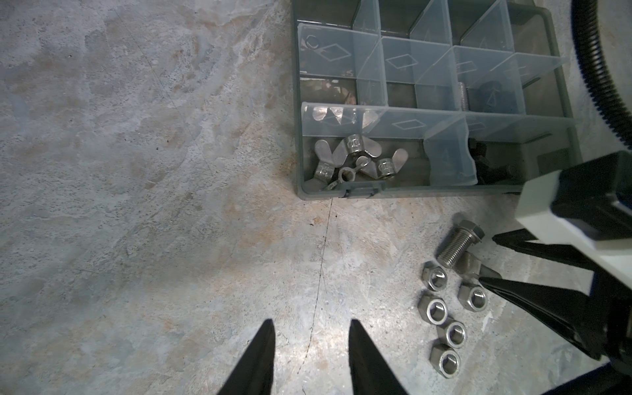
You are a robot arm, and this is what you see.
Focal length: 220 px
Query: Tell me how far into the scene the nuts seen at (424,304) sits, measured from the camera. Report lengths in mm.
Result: 223 mm.
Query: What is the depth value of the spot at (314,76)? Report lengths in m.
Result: 0.240 m.
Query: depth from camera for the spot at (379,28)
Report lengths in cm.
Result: 19.5 cm.
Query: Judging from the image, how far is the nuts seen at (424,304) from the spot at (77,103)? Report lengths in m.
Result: 0.369 m.
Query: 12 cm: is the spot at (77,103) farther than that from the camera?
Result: Yes.
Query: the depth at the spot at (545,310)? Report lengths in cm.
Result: 16.4 cm.
